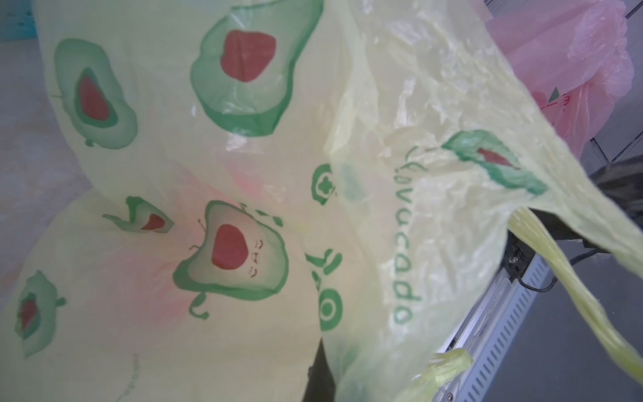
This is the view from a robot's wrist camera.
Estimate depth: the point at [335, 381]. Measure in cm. around 6.8 cm
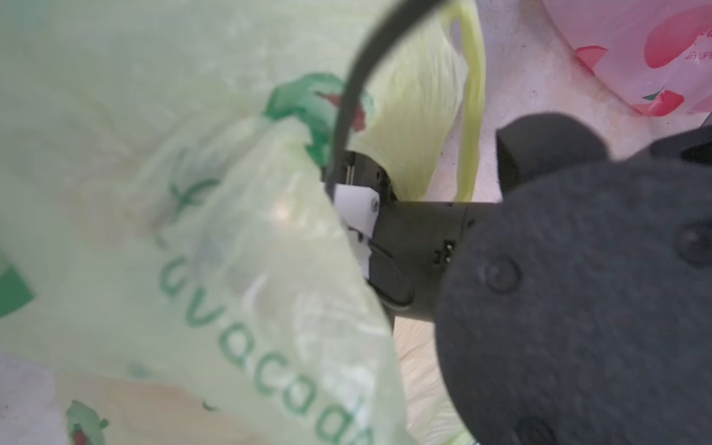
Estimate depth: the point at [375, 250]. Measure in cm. around 14.0 cm
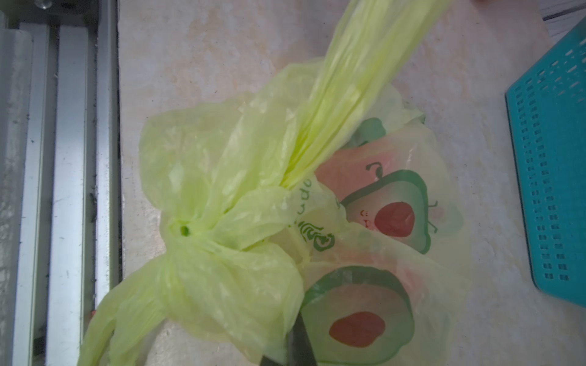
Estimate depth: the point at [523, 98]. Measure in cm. around 27.9 cm
